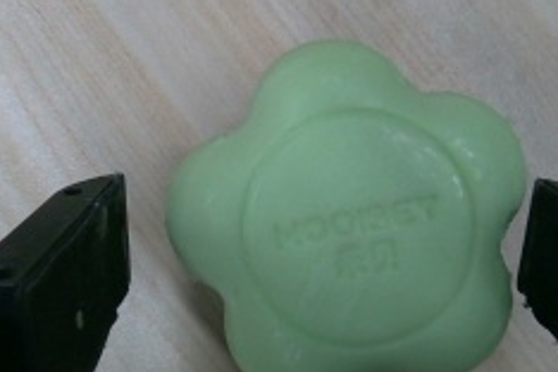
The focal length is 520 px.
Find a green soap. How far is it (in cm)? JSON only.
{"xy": [342, 206], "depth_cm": 8.5}
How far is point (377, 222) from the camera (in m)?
0.085
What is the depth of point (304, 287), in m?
0.085
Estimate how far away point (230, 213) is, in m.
0.087
